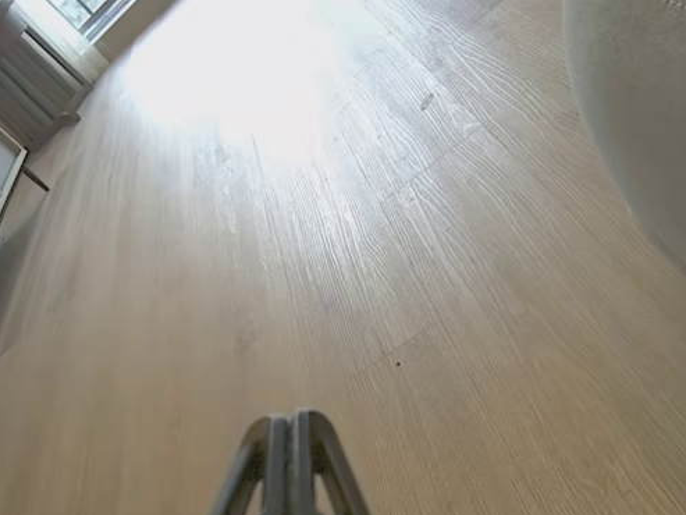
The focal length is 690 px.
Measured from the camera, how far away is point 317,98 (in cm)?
147.1

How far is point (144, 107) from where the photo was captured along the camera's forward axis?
2439 mm

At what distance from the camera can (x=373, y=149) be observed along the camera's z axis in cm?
116.9

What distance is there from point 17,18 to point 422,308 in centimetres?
304.8

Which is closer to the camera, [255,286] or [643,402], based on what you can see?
[643,402]

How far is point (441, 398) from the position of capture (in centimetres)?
72.2

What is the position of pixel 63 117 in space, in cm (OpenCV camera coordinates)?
(-134.9, -67.3, 329.8)

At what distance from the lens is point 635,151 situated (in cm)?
41.1

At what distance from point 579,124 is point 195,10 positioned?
2.387 metres

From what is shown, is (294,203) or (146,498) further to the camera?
(294,203)

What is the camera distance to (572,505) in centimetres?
56.1

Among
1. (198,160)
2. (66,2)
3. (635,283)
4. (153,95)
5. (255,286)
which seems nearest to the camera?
(635,283)

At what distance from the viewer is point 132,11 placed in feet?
11.363

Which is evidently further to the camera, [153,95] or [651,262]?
[153,95]

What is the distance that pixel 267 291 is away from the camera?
1.091 meters

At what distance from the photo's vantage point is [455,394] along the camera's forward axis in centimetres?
71.5

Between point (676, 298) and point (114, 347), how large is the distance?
1.027 m

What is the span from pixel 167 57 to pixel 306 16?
1.039 metres

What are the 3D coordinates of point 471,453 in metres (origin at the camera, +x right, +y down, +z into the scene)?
(0.122, 0.187, 0.655)

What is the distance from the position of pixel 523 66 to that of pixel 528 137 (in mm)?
167

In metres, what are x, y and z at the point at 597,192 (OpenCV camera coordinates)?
(0.276, -0.068, 0.785)

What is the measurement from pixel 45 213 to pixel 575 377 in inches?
85.84

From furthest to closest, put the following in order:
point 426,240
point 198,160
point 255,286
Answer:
1. point 198,160
2. point 255,286
3. point 426,240
